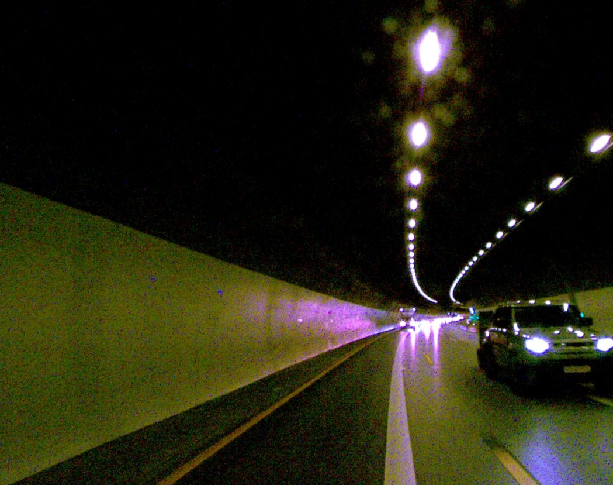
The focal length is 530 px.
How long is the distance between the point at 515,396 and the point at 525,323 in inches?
166

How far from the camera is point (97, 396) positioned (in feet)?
24.6

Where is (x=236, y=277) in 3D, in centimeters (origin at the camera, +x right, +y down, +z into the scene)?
(-157, 91, 1352)

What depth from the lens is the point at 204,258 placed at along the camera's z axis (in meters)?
11.2

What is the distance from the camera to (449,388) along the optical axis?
11.3 metres

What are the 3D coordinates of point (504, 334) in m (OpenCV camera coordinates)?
(4.67, 2.10, 11.66)

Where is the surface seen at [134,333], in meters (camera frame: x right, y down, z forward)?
(-2.61, 1.48, 8.78)

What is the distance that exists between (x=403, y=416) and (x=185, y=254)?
4.97 meters

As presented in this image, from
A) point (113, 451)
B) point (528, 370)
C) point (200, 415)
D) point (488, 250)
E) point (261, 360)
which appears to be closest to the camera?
point (113, 451)

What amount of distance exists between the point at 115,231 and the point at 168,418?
10.8 ft

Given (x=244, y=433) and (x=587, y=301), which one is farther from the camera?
(x=587, y=301)

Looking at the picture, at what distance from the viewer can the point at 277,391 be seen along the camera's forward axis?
497 inches

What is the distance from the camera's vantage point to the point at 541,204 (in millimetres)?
27469

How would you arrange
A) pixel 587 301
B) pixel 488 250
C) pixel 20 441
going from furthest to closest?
pixel 488 250
pixel 587 301
pixel 20 441

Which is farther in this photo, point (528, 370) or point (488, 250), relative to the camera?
point (488, 250)

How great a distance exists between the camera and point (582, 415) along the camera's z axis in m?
7.51

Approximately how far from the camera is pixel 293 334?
2056 cm

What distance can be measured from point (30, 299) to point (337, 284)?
24.0 metres

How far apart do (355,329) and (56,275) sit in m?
37.3

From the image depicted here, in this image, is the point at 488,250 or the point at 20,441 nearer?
the point at 20,441

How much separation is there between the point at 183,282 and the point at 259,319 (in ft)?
18.8

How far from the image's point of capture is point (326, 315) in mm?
28872

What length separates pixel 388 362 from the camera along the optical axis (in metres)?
19.5
